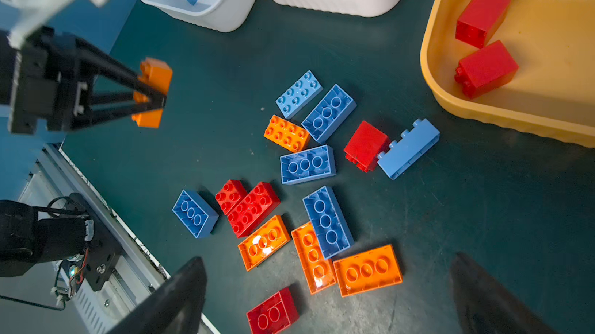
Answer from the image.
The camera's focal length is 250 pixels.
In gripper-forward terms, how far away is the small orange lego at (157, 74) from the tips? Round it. Close to 0.19 m.
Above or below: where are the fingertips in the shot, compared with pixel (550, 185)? The fingertips appear below pixel (550, 185) in the shot.
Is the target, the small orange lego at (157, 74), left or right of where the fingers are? Should be left.
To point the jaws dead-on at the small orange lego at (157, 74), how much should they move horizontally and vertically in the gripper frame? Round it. Move 0.17 m to the left and 0.03 m up.
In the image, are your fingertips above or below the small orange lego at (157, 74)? The fingertips appear below the small orange lego at (157, 74) in the image.
